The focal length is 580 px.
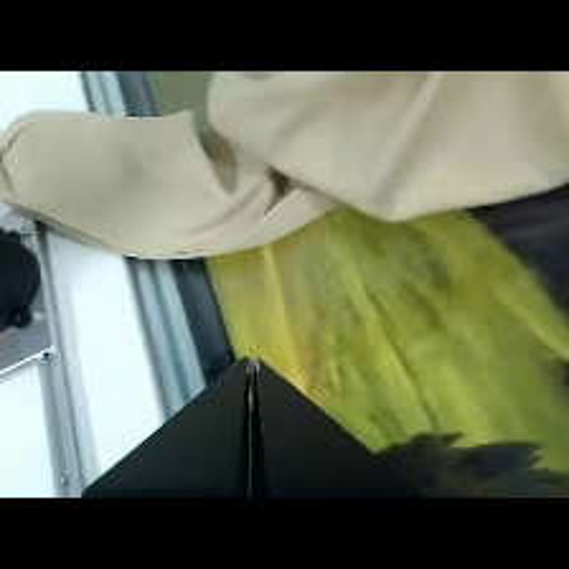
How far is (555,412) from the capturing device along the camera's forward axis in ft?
1.24

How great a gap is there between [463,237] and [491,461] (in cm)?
17.1

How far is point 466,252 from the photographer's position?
44.4 centimetres

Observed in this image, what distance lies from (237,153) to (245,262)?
0.10 m

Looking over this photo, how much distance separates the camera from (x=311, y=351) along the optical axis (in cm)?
45.9

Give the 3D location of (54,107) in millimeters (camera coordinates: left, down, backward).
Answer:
(233, -251, -707)

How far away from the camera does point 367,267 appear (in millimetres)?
472

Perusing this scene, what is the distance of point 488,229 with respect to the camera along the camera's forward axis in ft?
1.46

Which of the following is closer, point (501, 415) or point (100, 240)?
point (501, 415)

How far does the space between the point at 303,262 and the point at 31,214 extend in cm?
31.4

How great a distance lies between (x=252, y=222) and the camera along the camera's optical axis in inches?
20.65

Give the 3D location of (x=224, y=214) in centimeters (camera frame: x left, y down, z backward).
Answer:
(2.0, -9.2, -53.0)

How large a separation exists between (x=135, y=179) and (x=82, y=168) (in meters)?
0.07

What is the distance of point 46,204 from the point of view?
0.61m

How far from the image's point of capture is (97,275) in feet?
1.89

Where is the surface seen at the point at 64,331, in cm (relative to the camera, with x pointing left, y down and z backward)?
(17.5, 1.6, -55.9)

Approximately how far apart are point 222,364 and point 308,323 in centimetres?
8.0

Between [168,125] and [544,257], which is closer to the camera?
[544,257]

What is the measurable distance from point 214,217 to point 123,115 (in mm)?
214

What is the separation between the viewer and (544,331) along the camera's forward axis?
0.40 m
